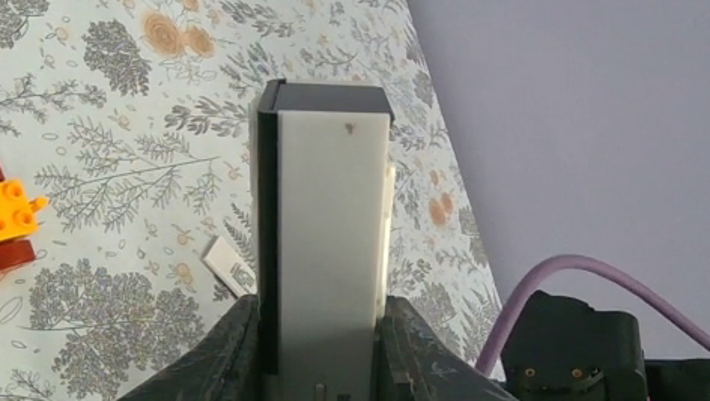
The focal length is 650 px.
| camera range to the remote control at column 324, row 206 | 10.8 cm |
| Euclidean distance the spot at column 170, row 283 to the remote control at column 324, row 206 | 37.9 cm |
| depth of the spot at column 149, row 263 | 45.2 cm |
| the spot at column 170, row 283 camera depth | 46.0 cm |
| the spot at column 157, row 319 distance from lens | 44.1 cm |
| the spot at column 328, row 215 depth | 10.9 cm |
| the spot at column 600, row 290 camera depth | 86.1 cm |
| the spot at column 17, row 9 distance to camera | 43.0 cm |
